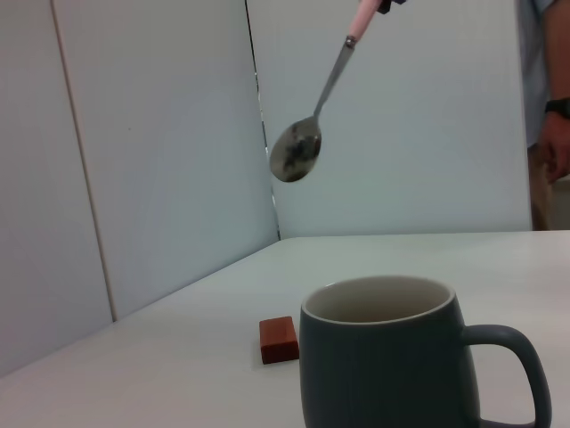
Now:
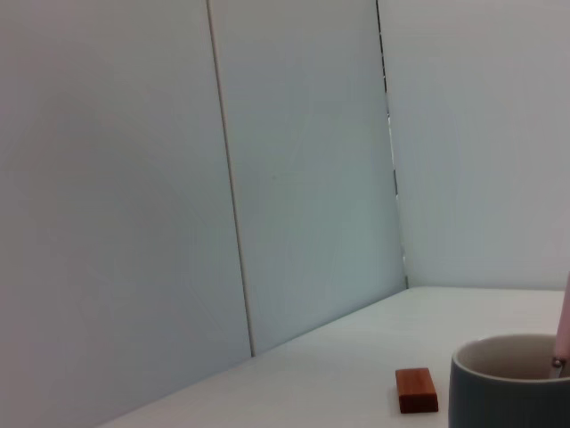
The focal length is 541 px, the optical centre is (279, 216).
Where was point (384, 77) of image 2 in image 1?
[246, 23]
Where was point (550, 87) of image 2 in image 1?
[404, 37]
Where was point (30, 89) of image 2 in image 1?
out of view
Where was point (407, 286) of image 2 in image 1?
[279, 238]
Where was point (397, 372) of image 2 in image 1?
[261, 323]
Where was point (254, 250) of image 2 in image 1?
[110, 208]
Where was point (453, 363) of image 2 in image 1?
[302, 312]
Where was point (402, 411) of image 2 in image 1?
[264, 362]
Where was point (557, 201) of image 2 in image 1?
[410, 150]
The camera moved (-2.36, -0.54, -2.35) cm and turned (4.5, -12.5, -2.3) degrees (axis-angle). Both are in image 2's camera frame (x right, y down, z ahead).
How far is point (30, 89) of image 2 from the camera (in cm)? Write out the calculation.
Match in image 1: out of view, so can't triangulate
Depth ≈ 48.8 cm
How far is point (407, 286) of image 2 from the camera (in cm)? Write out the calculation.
Match in image 1: (279, 238)
Lens distortion: small
Without the rotation = (279, 238) rotated by (-4.5, 12.5, 2.3) degrees = (398, 284)
Parallax in x = 398 − 407 = -9 px, too small to triangulate
Depth ≈ 95.7 cm
